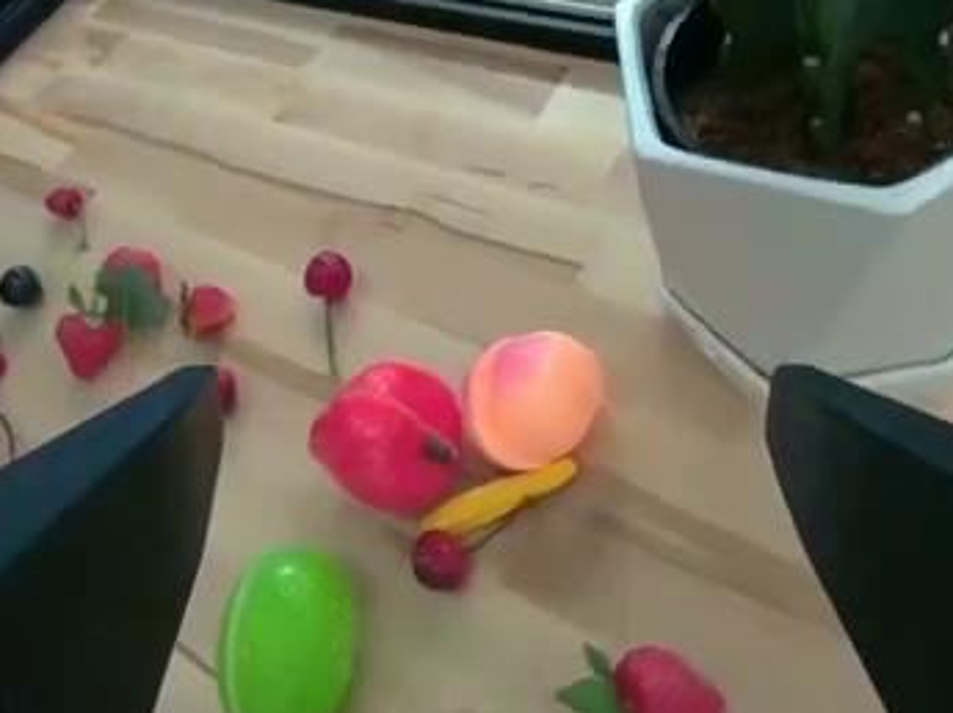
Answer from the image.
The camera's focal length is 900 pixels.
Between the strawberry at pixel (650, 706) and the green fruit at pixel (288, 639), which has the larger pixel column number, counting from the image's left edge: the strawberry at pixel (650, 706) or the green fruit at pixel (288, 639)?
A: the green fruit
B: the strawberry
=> B
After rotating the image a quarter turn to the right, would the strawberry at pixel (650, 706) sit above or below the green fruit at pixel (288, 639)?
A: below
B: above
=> A
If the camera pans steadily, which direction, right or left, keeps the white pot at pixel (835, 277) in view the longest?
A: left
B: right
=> B
